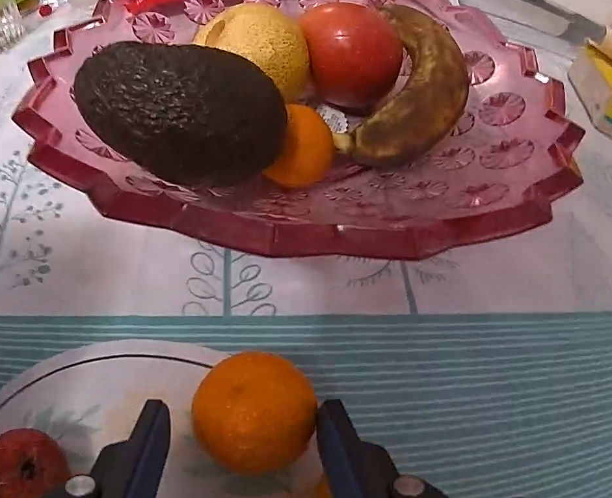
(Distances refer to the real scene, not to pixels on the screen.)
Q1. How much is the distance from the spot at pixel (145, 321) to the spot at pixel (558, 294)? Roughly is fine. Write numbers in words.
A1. Twenty-one centimetres.

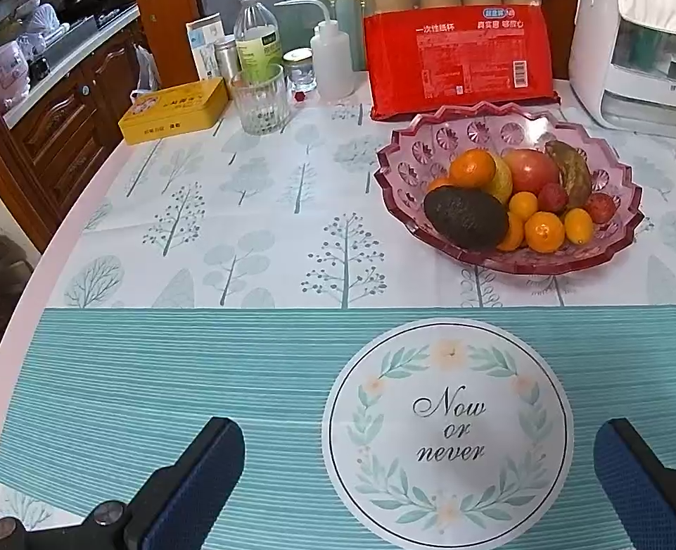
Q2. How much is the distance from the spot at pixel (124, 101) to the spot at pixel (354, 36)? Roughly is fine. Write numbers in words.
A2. One hundred forty centimetres.

